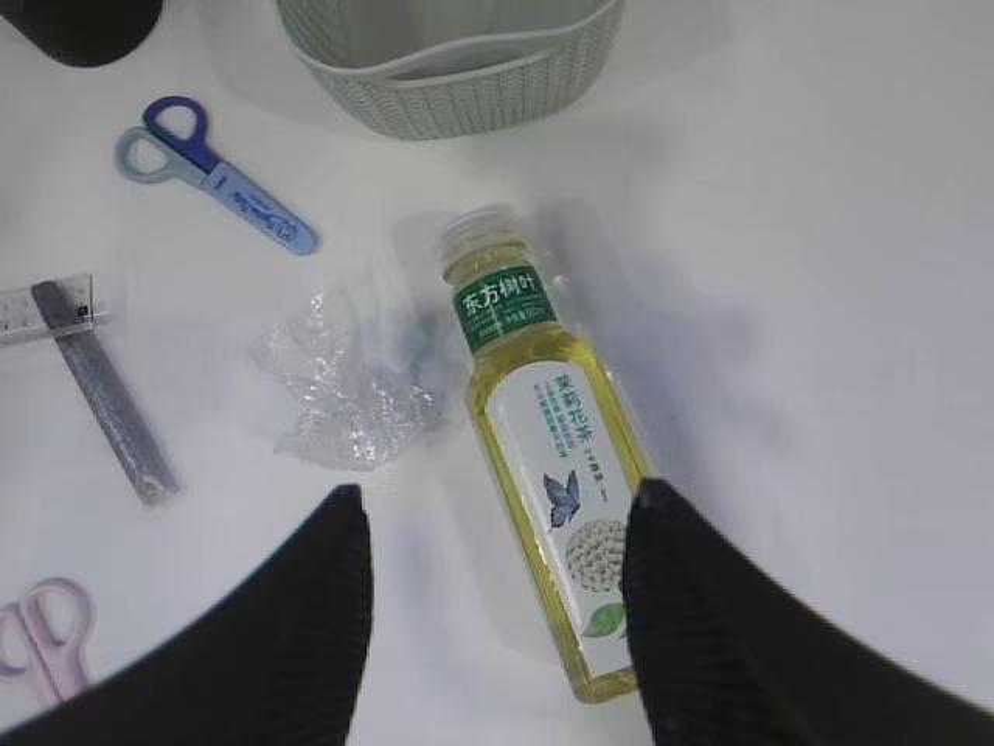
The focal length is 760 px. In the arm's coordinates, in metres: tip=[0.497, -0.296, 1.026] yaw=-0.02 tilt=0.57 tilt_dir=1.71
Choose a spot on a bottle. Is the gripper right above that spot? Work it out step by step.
Bottle: at (544, 467)
Going straight down, the gripper lands at: (530, 472)
Gap right in the image ≈ 0.006 m
Gap up in the image ≈ 0.002 m
Image right, in the arm's axes = (cos(yaw), sin(yaw)) = (cos(-0.02), sin(-0.02)) = (1.000, -0.020)
Image up, in the arm's axes = (-sin(yaw), cos(yaw)) = (0.020, 1.000)
Move = gap right · image right + gap up · image up = 0.006 · (1.000, -0.020) + 0.002 · (0.020, 1.000) = (0.006, 0.002) m
Goal = tip + move = (0.497, -0.296) + (0.006, 0.002) = (0.503, -0.294) m
Length of the move = √(0.006² + 0.002²) = 0.006 m
Lined up (within 0.02 m)? 0.006 < 0.02, so yes
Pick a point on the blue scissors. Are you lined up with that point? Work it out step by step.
Blue scissors: at (219, 174)
Going straight down, the gripper lands at: (530, 472)
Gap right in the image ≈ -0.161 m
Gap up in the image ≈ 0.151 m
Image right, in the arm's axes = (cos(yaw), sin(yaw)) = (cos(-0.02), sin(-0.02)) = (1.000, -0.020)
Image up, in the arm's axes = (-sin(yaw), cos(yaw)) = (0.020, 1.000)
Move = gap right · image right + gap up · image up = -0.161 · (1.000, -0.020) + 0.151 · (0.020, 1.000) = (-0.158, 0.154) m
Goal = tip + move = (0.497, -0.296) + (-0.158, 0.154) = (0.339, -0.142) m
Length of the move = √((-0.158)² + 0.154²) = 0.221 m
Lined up (within 0.02 m)? 0.221 ≥ 0.02, so no
